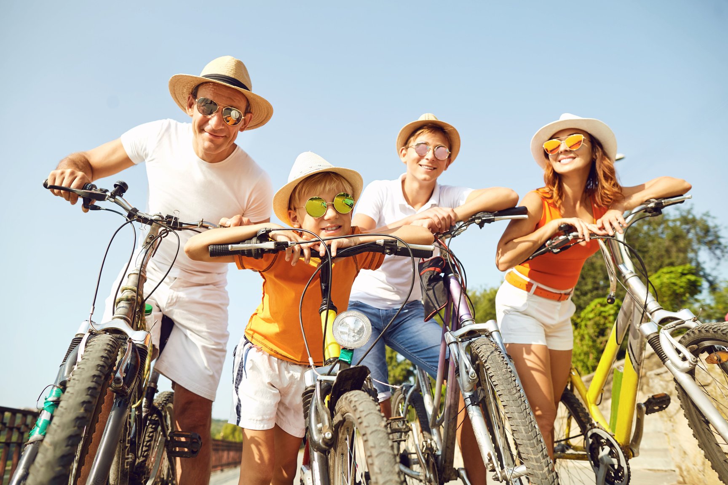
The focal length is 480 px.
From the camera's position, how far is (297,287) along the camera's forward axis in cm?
282

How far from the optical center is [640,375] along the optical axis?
3.35m

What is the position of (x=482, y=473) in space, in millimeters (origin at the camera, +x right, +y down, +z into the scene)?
(778, 1513, 3168)

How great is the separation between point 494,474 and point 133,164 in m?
3.26

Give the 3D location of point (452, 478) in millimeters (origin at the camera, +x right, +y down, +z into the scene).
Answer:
(568, 1513, 3096)

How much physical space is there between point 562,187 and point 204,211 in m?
2.73

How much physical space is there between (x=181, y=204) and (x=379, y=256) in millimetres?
1618

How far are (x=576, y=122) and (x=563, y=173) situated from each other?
1.28ft

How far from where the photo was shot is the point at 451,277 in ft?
9.83

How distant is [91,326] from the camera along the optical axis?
2.38 meters

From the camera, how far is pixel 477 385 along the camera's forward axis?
2.58 m

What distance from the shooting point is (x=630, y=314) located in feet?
11.0

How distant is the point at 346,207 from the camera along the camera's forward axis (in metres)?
2.73

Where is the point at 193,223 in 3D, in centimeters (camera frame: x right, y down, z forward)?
(-101, -11, 287)

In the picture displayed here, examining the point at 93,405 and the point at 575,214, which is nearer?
the point at 93,405

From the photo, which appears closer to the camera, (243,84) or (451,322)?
(451,322)

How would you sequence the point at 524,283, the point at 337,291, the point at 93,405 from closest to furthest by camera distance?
the point at 93,405 < the point at 337,291 < the point at 524,283

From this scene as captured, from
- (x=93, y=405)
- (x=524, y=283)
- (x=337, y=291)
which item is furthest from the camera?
(x=524, y=283)

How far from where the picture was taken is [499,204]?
3.14 m

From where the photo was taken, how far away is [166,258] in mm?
3625

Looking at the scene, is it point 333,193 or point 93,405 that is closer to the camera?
point 93,405

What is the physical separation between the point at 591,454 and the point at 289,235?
9.02 ft

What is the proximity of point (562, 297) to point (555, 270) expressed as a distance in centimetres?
21
